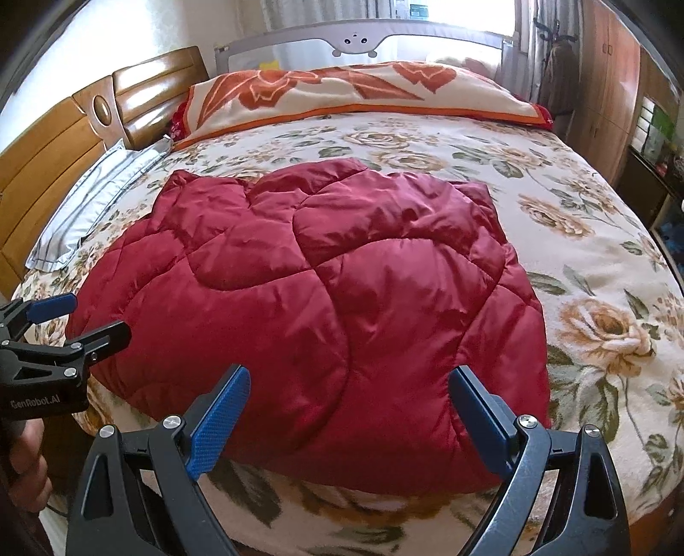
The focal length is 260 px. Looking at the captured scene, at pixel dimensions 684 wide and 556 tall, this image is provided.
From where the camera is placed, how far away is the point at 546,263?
0.278m

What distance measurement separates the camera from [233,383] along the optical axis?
0.099 meters

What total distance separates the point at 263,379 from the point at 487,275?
0.567ft

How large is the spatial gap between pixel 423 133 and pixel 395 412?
2.239ft

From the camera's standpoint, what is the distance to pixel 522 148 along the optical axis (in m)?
0.543

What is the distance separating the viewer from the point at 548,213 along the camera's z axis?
352mm

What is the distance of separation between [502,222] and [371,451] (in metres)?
0.367

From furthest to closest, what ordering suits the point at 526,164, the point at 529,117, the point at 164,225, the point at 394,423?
the point at 529,117 → the point at 526,164 → the point at 164,225 → the point at 394,423

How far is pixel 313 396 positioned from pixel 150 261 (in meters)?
0.195

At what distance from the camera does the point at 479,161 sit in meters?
0.468

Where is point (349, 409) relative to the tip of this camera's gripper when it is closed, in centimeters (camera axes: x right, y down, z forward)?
(0.0, 2.4, 0.0)

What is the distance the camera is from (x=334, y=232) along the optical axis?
0.614ft

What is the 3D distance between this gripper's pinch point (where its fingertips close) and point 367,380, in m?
0.015

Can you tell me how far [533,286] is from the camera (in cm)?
25.6

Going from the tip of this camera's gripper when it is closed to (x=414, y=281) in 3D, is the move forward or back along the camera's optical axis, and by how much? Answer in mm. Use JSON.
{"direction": "forward", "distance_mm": 34}

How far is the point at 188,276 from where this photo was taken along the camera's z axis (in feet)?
0.585

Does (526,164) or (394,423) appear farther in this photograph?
(526,164)

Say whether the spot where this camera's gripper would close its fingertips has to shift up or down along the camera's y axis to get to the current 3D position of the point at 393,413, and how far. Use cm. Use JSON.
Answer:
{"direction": "down", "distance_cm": 2.6}

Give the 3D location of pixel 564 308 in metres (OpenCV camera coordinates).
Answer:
(0.252, 0.017, 0.227)

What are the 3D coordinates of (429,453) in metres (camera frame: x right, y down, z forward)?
(0.044, 0.085, 0.116)

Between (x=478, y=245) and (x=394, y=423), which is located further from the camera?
(x=478, y=245)

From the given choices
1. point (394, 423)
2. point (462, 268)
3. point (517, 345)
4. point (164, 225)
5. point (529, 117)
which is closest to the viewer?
point (394, 423)

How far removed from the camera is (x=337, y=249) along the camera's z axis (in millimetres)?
180

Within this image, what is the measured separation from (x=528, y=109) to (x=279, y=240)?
3.635ft

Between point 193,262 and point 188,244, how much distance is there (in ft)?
0.117

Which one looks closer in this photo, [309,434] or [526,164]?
[309,434]

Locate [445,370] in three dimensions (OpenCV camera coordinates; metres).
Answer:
(0.057, 0.044, 0.140)
